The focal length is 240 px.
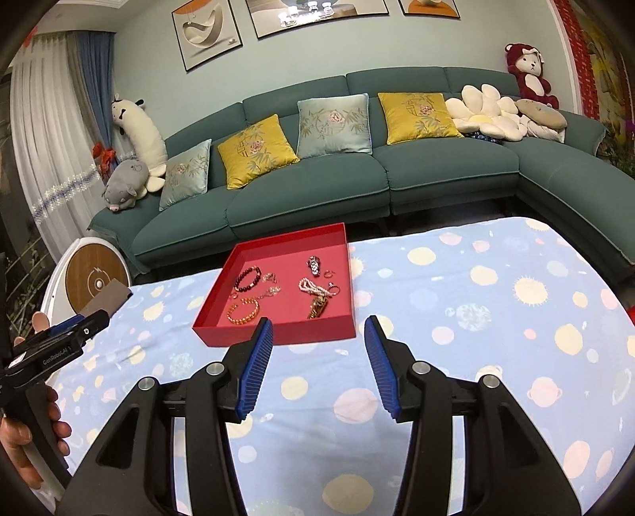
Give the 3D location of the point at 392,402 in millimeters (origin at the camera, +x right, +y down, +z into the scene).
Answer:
(24, 46, 65)

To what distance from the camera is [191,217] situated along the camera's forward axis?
1.070 metres

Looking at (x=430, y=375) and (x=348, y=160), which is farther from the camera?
(x=348, y=160)

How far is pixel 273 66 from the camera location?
1284 millimetres

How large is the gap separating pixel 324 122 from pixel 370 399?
1.291m

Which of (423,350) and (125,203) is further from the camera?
(125,203)

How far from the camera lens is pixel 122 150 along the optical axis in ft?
4.783

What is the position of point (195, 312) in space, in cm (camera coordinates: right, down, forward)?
(-24.1, 10.8, 43.1)

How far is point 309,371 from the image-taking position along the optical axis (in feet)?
0.922

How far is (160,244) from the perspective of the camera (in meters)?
1.086

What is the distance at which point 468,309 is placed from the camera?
11.28 inches

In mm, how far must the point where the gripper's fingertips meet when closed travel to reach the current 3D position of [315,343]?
203

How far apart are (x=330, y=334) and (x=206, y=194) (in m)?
1.208

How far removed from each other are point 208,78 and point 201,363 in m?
1.889

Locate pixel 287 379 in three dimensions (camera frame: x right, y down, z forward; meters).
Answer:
(-0.038, 0.152, 0.278)

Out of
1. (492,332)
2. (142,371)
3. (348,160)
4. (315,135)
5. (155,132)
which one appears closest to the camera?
(492,332)

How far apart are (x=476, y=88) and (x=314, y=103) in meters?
1.155

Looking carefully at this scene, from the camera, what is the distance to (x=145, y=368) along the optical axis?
1.083ft

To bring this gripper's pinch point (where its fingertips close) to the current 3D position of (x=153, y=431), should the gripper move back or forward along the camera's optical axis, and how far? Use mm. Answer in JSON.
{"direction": "back", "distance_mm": 85}

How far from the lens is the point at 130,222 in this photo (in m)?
1.151

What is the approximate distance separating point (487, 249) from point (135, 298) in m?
0.844

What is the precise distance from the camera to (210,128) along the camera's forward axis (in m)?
1.412

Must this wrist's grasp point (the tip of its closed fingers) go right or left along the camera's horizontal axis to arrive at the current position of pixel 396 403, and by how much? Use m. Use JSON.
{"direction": "right", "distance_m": 0.023}

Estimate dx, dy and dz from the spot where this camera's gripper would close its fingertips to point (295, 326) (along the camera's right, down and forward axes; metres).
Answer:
(-0.030, 0.049, 0.168)

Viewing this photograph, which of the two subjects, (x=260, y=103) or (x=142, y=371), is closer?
(x=142, y=371)

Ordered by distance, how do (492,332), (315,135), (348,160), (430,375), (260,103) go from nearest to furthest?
(430,375), (492,332), (348,160), (315,135), (260,103)

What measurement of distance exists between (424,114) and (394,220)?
63.6 cm
